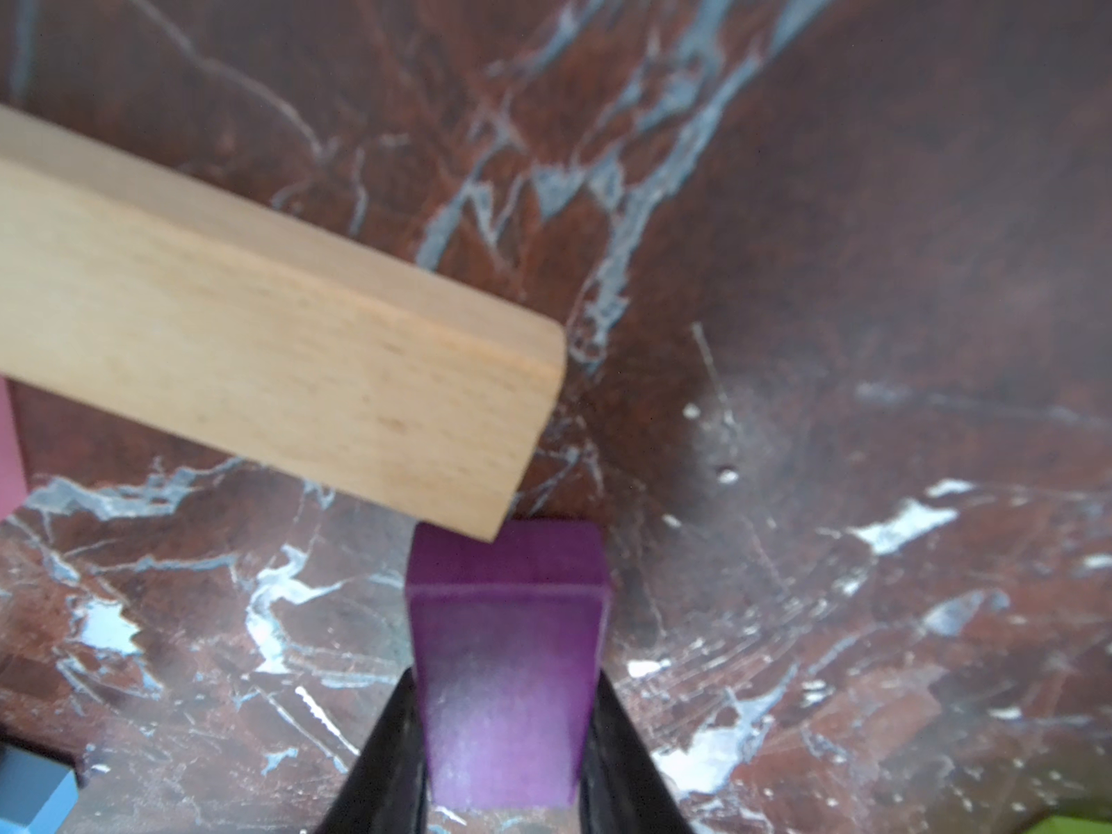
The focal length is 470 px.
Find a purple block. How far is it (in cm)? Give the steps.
Position in the image: (509, 603)
Edge pixels: (415, 667), (599, 662)
Size in pixels = √((599 - 415)² + (667 - 662)²) = 184 px
Actual size ≈ 2.8 cm
Distance from the camera = focal length · actual size / size in pixels = 470 · 2.8 / 184 = 7.2 cm
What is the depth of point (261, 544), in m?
0.087
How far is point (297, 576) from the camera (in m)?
0.091
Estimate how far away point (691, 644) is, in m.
0.089
